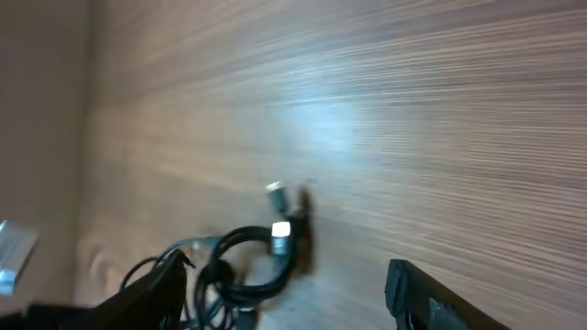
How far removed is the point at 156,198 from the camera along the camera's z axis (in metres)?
0.47

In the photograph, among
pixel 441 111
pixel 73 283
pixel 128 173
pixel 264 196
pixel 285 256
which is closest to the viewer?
pixel 441 111

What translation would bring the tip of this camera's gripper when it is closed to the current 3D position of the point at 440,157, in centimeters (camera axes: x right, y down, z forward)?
(10.7, -4.0, 11.7)

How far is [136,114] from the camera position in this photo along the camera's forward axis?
52.8 centimetres

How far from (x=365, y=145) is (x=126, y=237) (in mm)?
496

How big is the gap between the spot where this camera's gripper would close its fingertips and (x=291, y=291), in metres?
0.22

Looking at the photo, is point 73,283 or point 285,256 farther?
point 73,283

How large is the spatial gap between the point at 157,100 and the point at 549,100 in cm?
48.4

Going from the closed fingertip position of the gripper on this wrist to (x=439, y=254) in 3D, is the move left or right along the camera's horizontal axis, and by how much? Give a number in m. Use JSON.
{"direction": "right", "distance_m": 0.106}

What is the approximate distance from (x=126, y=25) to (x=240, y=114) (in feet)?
1.30

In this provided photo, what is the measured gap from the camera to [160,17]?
483mm

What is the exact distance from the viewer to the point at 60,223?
708 mm

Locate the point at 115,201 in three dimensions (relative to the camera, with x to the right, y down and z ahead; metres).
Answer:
(-0.344, 0.073, 0.581)

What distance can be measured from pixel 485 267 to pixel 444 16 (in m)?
0.18

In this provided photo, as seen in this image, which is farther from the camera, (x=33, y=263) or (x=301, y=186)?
(x=33, y=263)

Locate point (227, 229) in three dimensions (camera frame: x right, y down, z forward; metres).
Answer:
(-0.076, 0.079, 0.359)

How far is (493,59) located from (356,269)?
0.18 m

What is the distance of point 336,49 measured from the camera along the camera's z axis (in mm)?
269

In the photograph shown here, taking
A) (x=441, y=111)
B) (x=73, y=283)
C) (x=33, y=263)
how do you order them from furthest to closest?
1. (x=73, y=283)
2. (x=33, y=263)
3. (x=441, y=111)

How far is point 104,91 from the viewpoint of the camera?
63.3 cm

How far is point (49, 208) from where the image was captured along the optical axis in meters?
0.69

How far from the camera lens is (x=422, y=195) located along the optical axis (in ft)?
0.72

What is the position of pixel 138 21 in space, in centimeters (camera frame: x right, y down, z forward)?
(-27.4, -25.8, 53.3)

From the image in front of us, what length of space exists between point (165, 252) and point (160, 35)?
34.5 cm

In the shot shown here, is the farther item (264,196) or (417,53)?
(264,196)

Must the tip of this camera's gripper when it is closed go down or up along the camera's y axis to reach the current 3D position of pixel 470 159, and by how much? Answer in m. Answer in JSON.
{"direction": "up", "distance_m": 0.038}

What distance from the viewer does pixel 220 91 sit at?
375 mm
